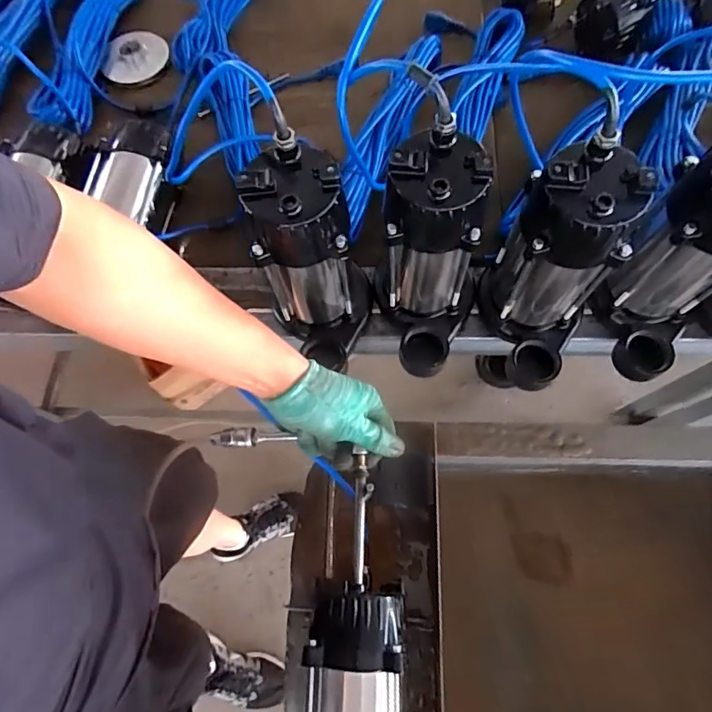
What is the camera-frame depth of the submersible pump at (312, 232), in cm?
50.3
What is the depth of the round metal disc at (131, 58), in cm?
79.9
